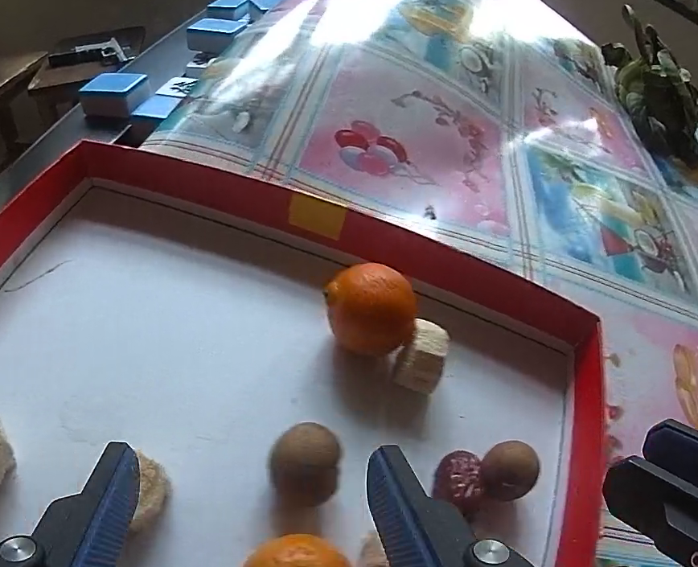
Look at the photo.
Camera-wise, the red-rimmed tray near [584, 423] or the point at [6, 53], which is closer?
The red-rimmed tray near [584, 423].
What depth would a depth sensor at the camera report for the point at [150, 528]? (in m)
0.133 m.
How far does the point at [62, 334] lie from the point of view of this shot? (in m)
0.173 m.
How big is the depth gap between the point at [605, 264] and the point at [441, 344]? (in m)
0.099 m.
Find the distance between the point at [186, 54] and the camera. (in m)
0.361 m.
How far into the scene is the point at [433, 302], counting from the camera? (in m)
0.222 m.
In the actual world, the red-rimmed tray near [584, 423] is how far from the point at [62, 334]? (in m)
0.214 m.
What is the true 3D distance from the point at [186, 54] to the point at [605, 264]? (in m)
0.343 m.
